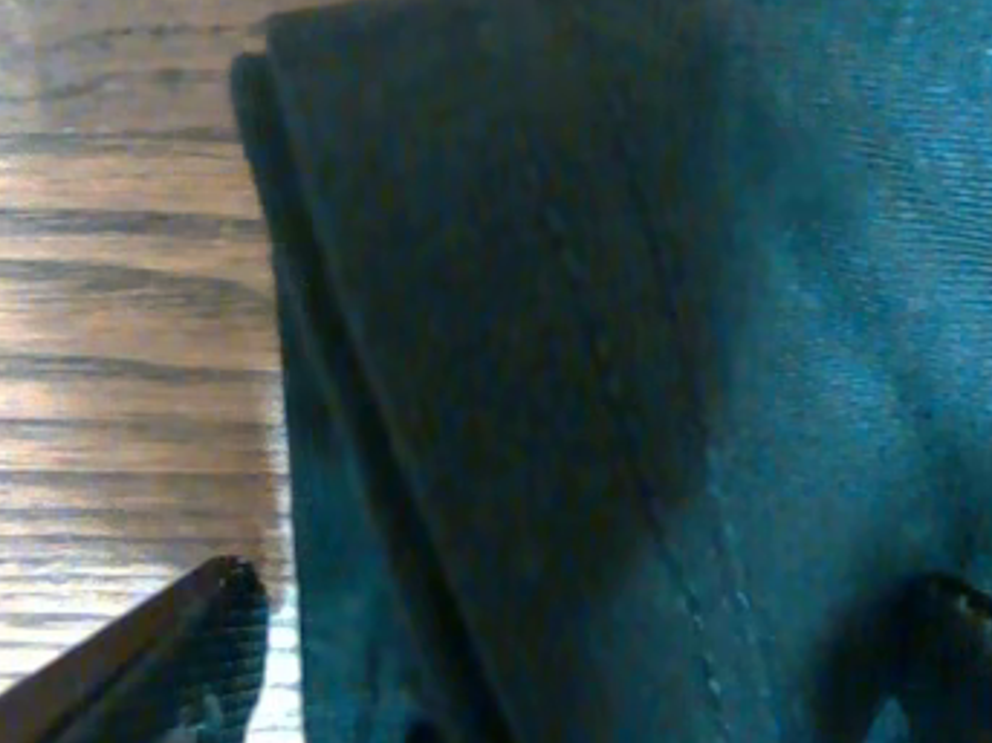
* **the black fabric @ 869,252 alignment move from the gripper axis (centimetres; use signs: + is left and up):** [-2, +4]
